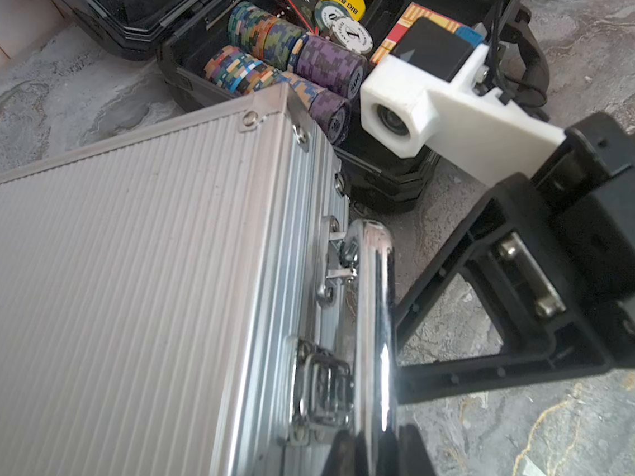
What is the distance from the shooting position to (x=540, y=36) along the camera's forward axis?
0.37 m

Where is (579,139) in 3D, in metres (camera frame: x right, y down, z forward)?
(0.079, -0.028, 0.102)

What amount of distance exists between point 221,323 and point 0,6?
412mm

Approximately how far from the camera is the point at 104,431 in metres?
0.11

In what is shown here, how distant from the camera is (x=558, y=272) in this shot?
105mm

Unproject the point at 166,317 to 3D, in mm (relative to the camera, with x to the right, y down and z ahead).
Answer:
(-43, 22, 119)

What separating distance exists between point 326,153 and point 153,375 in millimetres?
88

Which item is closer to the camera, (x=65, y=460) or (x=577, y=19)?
(x=65, y=460)

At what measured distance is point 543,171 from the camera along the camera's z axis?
120 millimetres

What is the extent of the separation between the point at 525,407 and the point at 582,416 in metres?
0.04

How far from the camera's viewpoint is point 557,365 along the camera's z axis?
104 mm

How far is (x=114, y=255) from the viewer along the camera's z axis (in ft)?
0.47

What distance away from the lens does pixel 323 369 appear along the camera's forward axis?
4.65 inches

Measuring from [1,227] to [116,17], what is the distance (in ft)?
0.56

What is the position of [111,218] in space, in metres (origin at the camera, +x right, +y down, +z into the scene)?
(-0.074, -0.007, 0.152)

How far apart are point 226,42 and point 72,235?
218 millimetres

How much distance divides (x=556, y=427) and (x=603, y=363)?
15.5cm

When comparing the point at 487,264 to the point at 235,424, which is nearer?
the point at 235,424

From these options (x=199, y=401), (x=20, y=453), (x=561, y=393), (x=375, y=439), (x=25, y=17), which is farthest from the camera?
(x=25, y=17)

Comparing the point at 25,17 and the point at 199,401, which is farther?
the point at 25,17

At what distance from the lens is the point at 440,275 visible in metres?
0.12

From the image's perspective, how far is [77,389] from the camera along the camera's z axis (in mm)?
124

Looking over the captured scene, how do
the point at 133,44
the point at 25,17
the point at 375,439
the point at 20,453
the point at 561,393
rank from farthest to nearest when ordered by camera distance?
the point at 25,17 > the point at 133,44 > the point at 561,393 > the point at 20,453 > the point at 375,439
